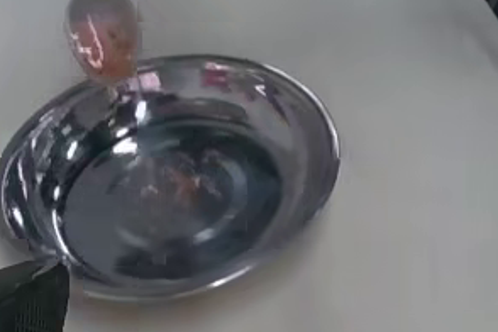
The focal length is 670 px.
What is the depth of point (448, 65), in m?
0.33
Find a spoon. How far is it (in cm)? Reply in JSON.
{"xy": [100, 16], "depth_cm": 24.4}
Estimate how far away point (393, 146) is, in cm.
29.3
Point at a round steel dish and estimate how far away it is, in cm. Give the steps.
Position in the image: (168, 182)
Edges: (5, 237), (330, 120)
Apparent size = sqrt((330 - 5)^2 + (237 - 120)^2) = 345 px
True size ≈ 13.5 cm
Distance = focal length * true size / apparent size = 670 * 13.5 / 345 = 26.2 cm
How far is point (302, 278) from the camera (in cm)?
24.9
